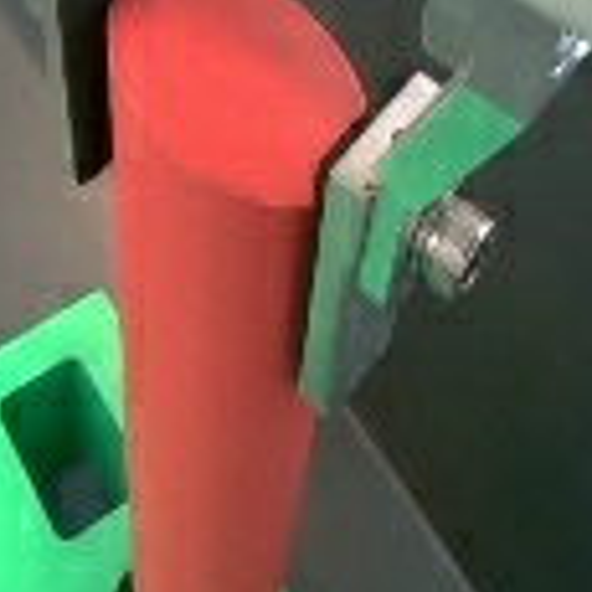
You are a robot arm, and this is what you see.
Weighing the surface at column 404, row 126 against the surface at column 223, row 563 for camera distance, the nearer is the surface at column 404, row 126.
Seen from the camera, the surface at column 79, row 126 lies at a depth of 147mm.
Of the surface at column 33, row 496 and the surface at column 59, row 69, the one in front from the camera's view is the surface at column 59, row 69.
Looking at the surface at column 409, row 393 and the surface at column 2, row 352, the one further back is the surface at column 409, row 393.
